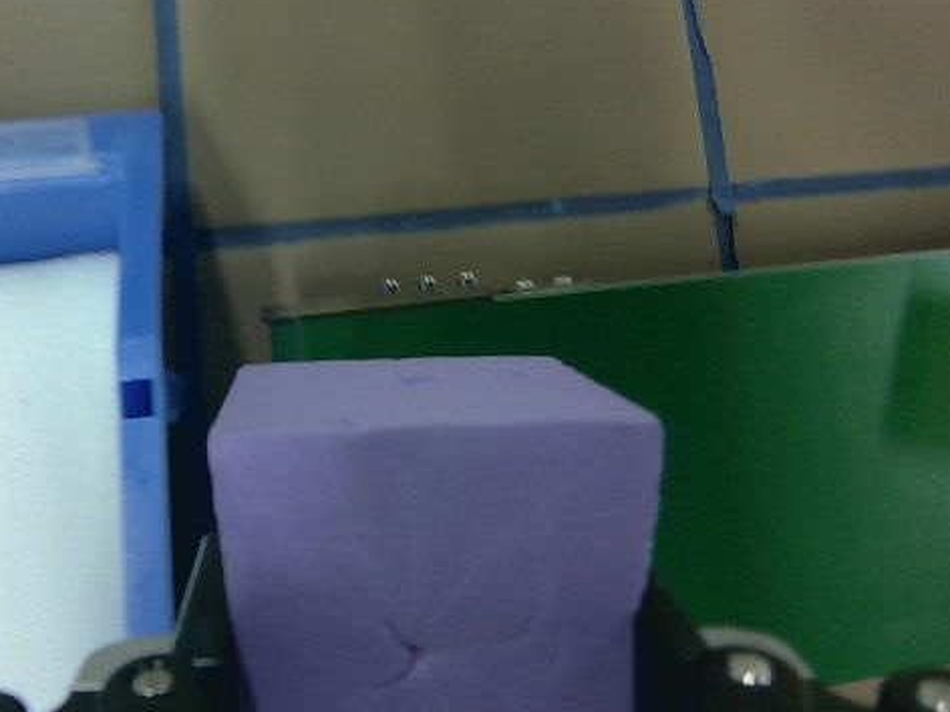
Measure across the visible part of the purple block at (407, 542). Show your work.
True size ~ 6.7 cm
Edge pixels: (220, 542), (653, 542)
Apparent size = 653 - 220 = 433 px
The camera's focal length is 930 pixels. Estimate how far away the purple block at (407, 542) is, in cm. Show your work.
Depth = focal length * true size / apparent size = 930 * 6.7 / 433 = 14.4 cm
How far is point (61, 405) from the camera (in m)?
0.347
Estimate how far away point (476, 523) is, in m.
0.147
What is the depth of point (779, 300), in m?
0.345
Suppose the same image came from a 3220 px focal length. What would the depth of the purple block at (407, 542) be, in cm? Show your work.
Depth = focal length * true size / apparent size = 3220 * 6.7 / 433 = 49.8 cm
